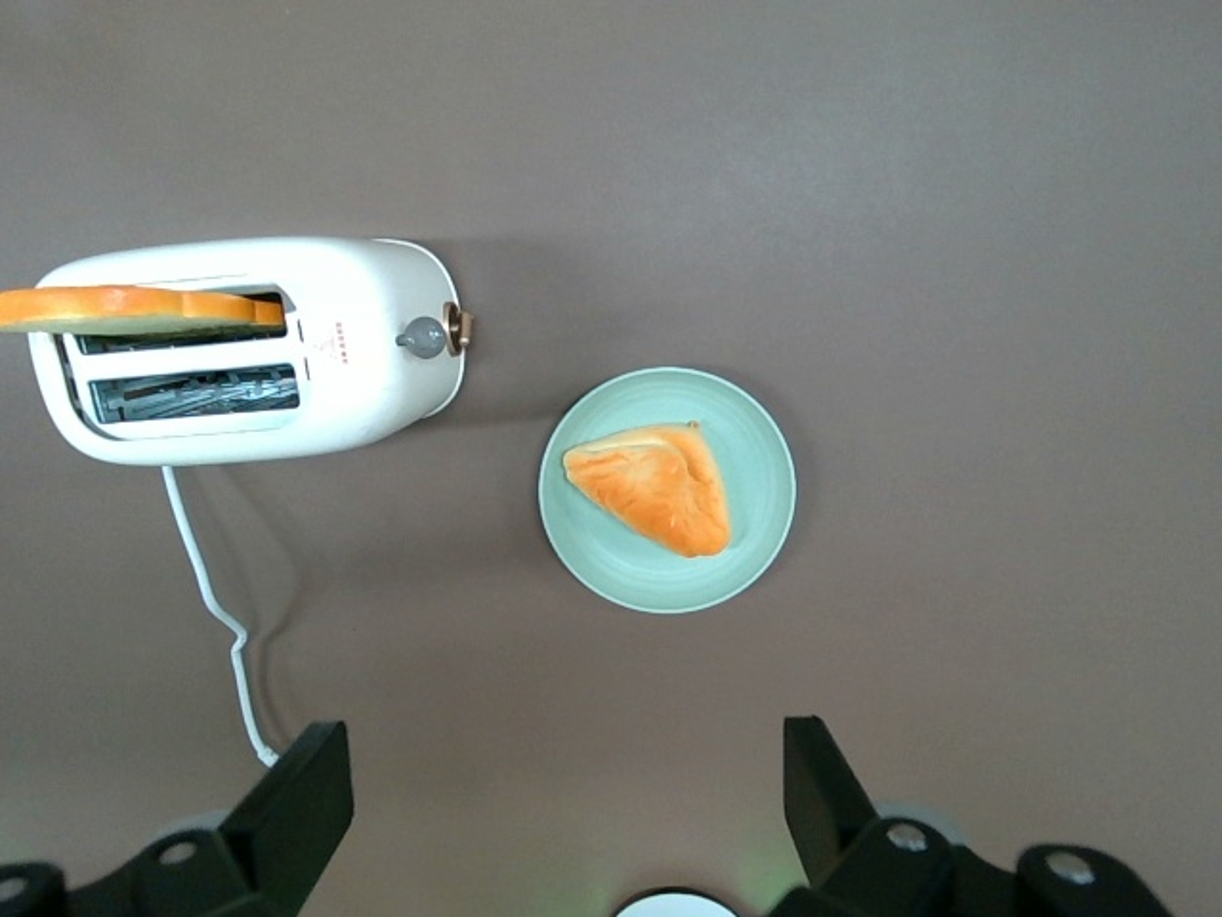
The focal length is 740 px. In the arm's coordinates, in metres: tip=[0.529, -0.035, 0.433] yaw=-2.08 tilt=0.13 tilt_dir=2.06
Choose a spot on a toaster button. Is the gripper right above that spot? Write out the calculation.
Toaster button: at (419, 339)
Spot straight below the gripper: (646, 400)
Gap right in the image ≈ -0.126 m
Gap up in the image ≈ 0.059 m
Image right, in the arm's axes = (cos(yaw), sin(yaw)) = (cos(-2.08), sin(-2.08)) = (-0.487, -0.873)
Image up, in the arm's axes = (-sin(yaw), cos(yaw)) = (0.873, -0.487)
Move = gap right × image right + gap up × image up = -0.126 × (-0.487, -0.873) + 0.059 × (0.873, -0.487) = (0.113, 0.081) m
Target = tip + move = (0.529, -0.035) + (0.113, 0.081) = (0.642, 0.046) m
Distance to move = √(0.113² + 0.081²) = 0.139 m
Lined up (within 0.02 m)? 0.139 ≥ 0.02, so no
